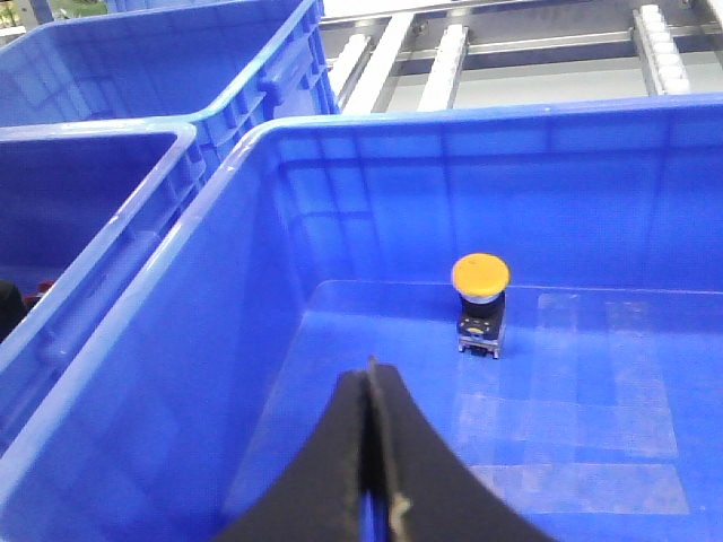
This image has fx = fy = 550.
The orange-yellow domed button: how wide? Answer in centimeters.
3.7 centimeters.

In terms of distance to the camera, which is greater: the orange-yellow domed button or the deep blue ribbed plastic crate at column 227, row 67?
The deep blue ribbed plastic crate.

